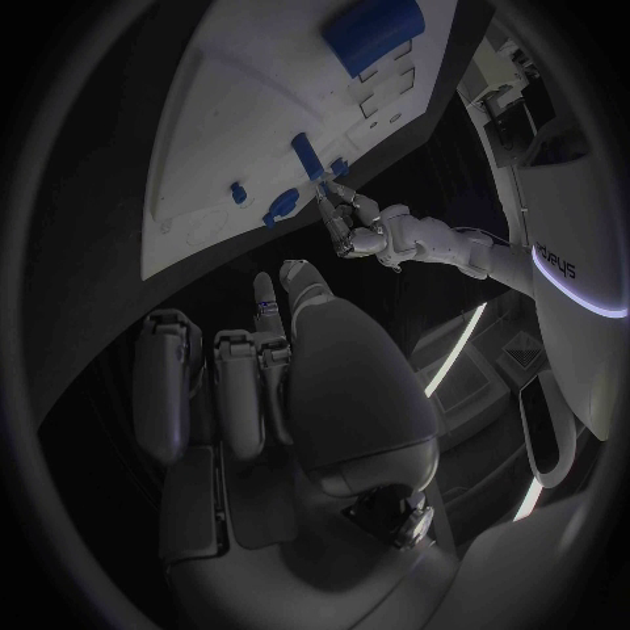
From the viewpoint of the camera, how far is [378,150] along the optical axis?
1.117 ft

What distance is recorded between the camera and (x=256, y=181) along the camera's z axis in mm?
167

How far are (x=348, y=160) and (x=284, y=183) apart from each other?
0.510 ft

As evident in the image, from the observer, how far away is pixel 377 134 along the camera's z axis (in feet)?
0.777

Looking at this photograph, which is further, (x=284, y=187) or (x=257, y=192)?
(x=284, y=187)

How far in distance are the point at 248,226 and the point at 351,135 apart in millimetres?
208

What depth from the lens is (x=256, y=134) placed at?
102 millimetres

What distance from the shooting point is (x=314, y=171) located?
0.144 meters

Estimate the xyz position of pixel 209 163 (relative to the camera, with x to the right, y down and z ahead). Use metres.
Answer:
(-0.072, -0.086, 0.095)

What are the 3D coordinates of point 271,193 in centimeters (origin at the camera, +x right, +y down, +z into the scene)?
(-5.9, -14.6, 23.9)

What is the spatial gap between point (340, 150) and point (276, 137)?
160mm

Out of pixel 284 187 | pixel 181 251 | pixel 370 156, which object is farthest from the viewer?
pixel 370 156

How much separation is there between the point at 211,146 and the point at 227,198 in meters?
0.072

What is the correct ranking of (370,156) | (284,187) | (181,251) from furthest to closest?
(370,156) → (284,187) → (181,251)

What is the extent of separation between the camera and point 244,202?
211 millimetres

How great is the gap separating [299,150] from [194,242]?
0.531 ft

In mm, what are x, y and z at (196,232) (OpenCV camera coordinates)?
(-142, -81, 183)

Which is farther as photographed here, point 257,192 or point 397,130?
point 397,130

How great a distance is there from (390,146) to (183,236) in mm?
487

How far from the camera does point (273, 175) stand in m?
0.181

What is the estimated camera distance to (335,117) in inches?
5.99

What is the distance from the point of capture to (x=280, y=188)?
24.1cm
